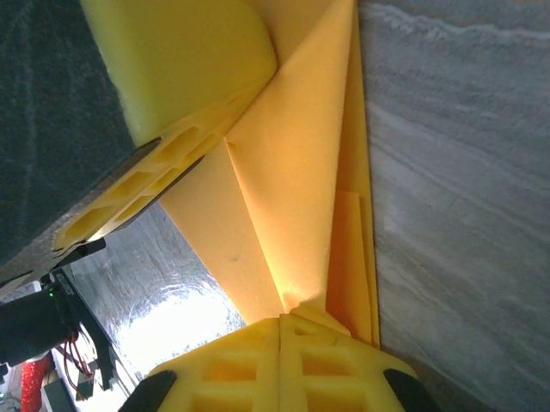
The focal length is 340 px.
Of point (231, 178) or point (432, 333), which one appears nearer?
point (432, 333)

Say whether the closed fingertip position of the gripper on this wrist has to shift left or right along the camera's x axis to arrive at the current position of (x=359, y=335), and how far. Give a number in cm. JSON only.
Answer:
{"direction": "right", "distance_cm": 1.9}

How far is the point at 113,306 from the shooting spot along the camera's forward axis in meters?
0.249

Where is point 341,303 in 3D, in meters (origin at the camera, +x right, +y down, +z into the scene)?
(0.015, 0.023, 0.079)

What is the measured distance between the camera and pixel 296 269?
8.7 cm

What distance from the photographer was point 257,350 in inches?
2.81

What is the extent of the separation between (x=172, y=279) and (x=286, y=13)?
12.4cm

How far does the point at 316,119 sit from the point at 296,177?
15 millimetres

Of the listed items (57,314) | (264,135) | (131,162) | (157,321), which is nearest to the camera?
(131,162)

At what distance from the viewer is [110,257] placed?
0.720ft

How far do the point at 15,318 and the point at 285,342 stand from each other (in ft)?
1.166

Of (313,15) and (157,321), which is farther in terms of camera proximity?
(157,321)

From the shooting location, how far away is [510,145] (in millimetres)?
50

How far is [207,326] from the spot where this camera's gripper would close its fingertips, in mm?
59

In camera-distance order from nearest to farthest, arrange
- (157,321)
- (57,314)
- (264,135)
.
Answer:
(264,135) → (157,321) → (57,314)

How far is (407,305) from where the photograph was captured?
2.75 inches

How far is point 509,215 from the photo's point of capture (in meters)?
0.053

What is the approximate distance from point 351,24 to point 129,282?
0.194 meters

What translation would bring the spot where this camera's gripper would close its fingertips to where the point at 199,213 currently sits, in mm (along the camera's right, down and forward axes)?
(-28, -33, 26)

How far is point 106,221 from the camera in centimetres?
7.4

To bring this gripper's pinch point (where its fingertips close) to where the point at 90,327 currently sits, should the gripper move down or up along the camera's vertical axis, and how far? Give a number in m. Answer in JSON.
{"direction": "down", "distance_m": 0.077}

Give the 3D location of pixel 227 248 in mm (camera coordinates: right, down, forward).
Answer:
(-16, 14, 113)

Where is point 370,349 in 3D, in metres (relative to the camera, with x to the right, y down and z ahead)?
(0.020, 0.030, 0.070)

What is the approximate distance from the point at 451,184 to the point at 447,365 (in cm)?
3.7

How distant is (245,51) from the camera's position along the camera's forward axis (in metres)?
0.066

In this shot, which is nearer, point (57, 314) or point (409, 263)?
point (409, 263)
